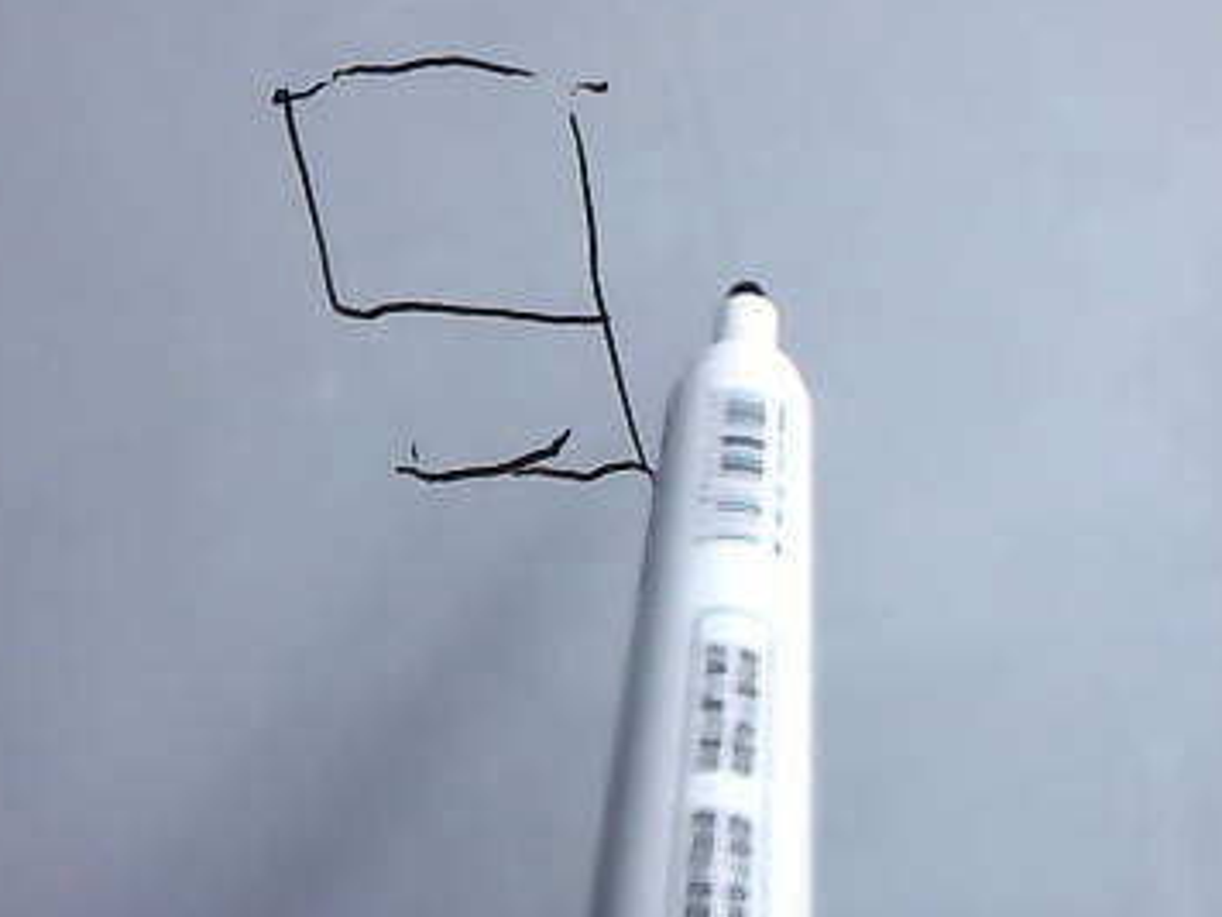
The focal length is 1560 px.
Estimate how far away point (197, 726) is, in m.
0.45
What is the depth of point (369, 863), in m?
0.47
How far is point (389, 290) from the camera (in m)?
0.38
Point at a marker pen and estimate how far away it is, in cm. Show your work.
Position in the image: (705, 764)
Edge pixels: (611, 777), (812, 798)
Apparent size = √((812 − 611)² + (798 − 777)²) = 202 px
Real size ≈ 1.4 cm
Distance = focal length × real size ÷ apparent size = 1560 × 1.4 ÷ 202 = 10.8 cm
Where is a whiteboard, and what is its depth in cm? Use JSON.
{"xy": [1175, 46], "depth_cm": 33.0}
